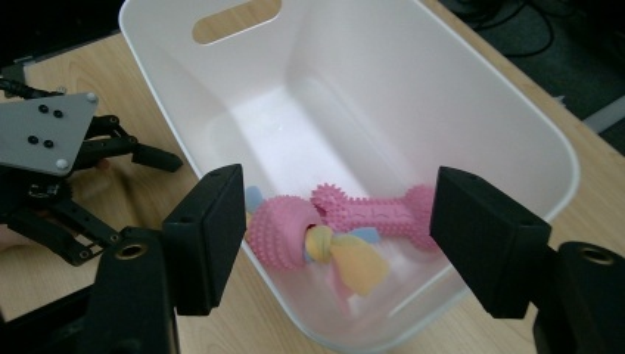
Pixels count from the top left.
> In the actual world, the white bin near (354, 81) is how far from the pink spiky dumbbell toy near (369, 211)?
Roughly 0.134 metres.
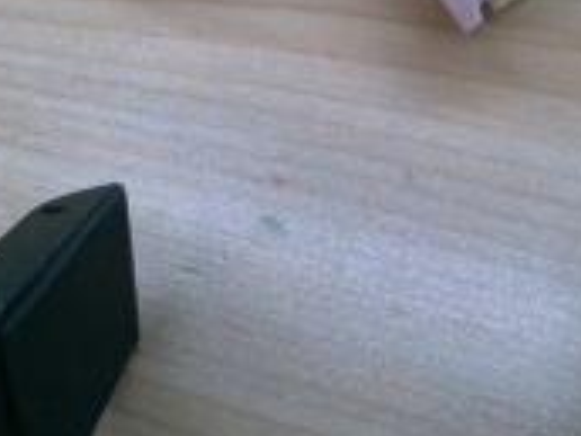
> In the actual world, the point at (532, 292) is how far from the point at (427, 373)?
Roughly 0.020 metres.
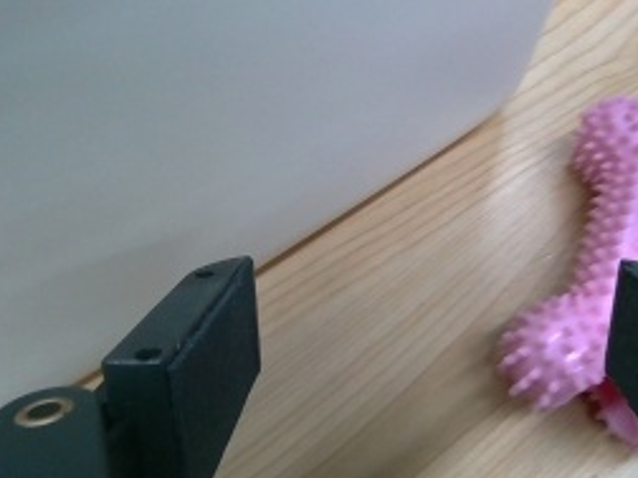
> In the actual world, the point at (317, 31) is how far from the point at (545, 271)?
Roughly 0.113 metres.
